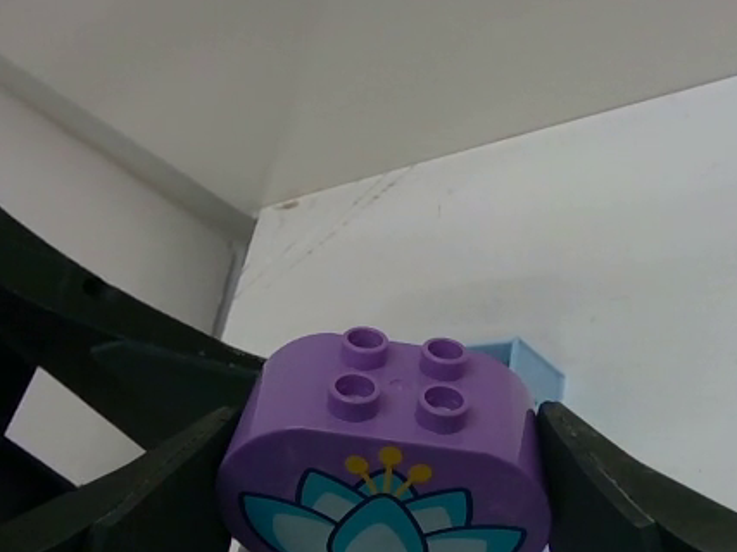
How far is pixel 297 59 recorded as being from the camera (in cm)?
61.5

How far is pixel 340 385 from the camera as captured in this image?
12.0cm

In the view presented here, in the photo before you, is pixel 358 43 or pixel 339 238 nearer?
pixel 358 43

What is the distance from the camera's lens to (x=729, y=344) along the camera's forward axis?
0.43 m

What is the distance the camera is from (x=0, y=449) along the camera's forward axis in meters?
0.18

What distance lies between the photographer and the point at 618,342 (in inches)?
18.95

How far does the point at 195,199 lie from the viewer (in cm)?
89.9

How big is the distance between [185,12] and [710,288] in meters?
0.47

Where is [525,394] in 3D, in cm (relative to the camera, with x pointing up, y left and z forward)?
(-2.4, -3.1, 13.3)

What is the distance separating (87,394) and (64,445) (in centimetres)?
61.8

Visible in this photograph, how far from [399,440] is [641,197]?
472mm

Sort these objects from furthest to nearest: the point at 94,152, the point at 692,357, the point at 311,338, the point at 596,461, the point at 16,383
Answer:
the point at 94,152
the point at 692,357
the point at 16,383
the point at 311,338
the point at 596,461

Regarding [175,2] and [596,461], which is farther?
[175,2]

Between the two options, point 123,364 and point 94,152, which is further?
point 94,152

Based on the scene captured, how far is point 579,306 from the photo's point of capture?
0.52 m

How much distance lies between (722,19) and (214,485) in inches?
19.61

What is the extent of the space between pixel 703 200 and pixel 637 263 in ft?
0.21

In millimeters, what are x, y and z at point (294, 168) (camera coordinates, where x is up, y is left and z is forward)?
(119, 81, 780)

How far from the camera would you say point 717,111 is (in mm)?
515

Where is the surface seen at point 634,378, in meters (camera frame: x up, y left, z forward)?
(-0.071, -0.186, 0.461)

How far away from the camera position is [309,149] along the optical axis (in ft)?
2.43

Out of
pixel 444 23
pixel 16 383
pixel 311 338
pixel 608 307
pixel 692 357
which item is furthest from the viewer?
pixel 444 23

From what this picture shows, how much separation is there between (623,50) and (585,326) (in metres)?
0.21
